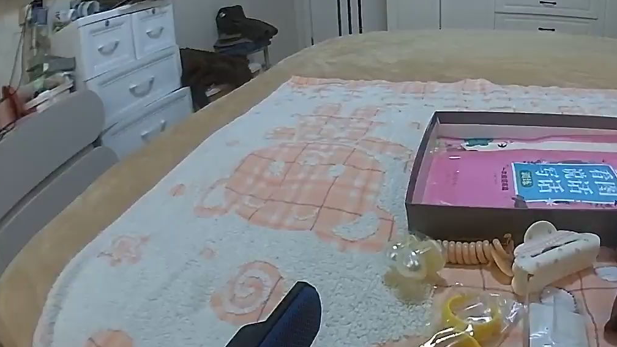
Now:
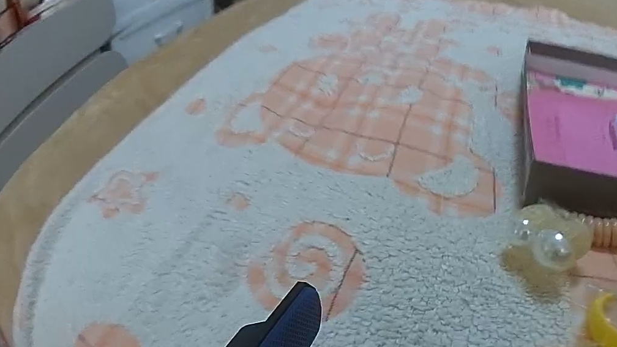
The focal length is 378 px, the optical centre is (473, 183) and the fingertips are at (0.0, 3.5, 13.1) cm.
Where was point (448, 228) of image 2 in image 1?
[349, 260]
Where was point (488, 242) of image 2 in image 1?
[377, 267]
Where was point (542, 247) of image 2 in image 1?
[402, 263]
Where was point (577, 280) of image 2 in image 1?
[443, 289]
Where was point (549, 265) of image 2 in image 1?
[409, 275]
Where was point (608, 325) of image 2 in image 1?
[452, 315]
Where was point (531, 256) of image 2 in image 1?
[397, 271]
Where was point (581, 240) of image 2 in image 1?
[432, 255]
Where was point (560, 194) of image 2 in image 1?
[440, 228]
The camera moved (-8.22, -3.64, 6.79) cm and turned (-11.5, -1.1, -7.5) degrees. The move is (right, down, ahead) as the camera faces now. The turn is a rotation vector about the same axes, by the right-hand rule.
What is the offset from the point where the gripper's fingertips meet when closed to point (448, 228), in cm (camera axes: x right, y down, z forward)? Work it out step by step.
Match in image 1: (349, 260)
Lens distortion: too large to triangulate
Estimated depth ≈ 22.4 cm
Right of the camera = (x - centre x) · depth / focal length = (448 - 473) · 22.4 / 378 = -1.5 cm
Down from the camera = (y - centre y) · depth / focal length = (228 - 183) · 22.4 / 378 = 2.7 cm
Offset = (right, down, depth) - fingertips = (-1.5, 2.7, 22.4) - (0.0, 3.5, 13.1) = (-1.5, -0.8, 9.3) cm
Between the fingers? no
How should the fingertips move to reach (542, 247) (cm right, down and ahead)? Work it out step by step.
Match in image 1: (402, 263)
Lens distortion: small
With the camera's turn undone = (402, 263) rotated by (11.5, 1.1, 7.5) degrees = (406, 177)
Disparity in x = 406 - 542 = -136 px
Pixels from centre = 406 - 473 = -67 px
Depth = (focal length · move right - pixels from centre · move ahead) / disparity = (378 · (-8.22) - (-67) · 6.79) / (-136) = (-3107.16 - (-454.93)) / (-136) = -2652.23 / (-136) = 19.5 cm
Right of the camera = (x - centre x) · depth / focal length = (542 - 473) · 19.5 / 378 = 3.6 cm
Down from the camera = (y - centre y) · depth / focal length = (247 - 183) · 19.5 / 378 = 3.3 cm
Offset = (right, down, depth) - fingertips = (3.6, 3.3, 19.5) - (0.0, 3.5, 13.1) = (3.6, -0.2, 6.4) cm
Between the fingers? no
